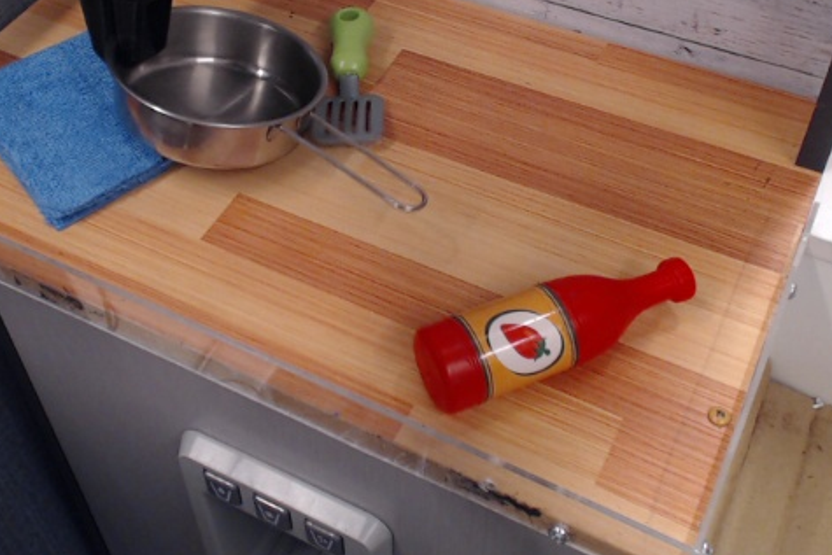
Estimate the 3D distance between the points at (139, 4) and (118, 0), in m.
0.011
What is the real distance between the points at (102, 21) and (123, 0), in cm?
2.0
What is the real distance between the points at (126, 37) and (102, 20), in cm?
1.5
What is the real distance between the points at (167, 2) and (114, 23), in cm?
2.6
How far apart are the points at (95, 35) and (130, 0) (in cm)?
2.9
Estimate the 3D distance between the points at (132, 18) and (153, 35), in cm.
2.3
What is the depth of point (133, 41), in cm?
47.6
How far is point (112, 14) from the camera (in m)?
0.488
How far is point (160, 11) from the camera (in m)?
0.492
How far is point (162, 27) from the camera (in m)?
0.495
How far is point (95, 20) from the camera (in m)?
0.479
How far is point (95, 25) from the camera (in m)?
0.481
